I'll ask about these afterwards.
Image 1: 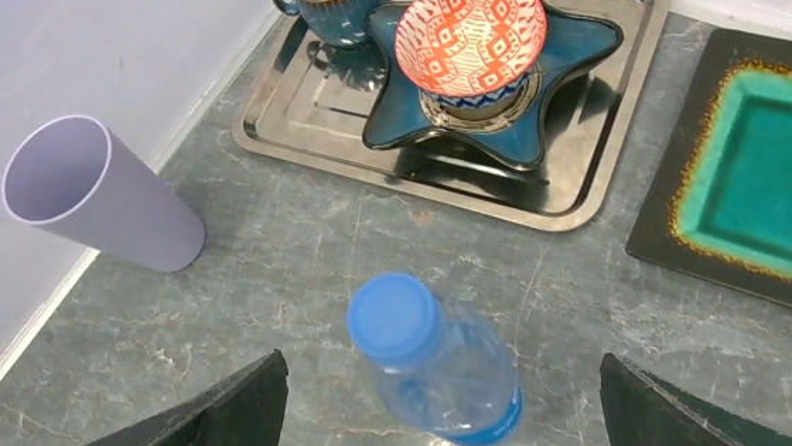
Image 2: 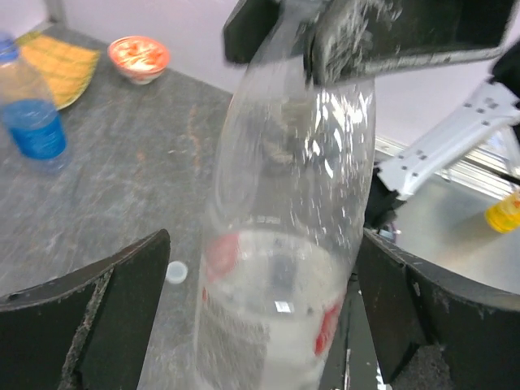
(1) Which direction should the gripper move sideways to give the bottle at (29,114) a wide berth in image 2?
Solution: right
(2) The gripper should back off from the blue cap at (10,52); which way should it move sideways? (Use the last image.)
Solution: right
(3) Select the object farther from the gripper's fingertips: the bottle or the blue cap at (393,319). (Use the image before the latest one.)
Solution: bottle
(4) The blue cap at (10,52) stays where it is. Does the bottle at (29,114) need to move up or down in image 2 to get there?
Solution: up
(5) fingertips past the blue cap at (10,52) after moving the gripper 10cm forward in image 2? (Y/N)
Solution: N
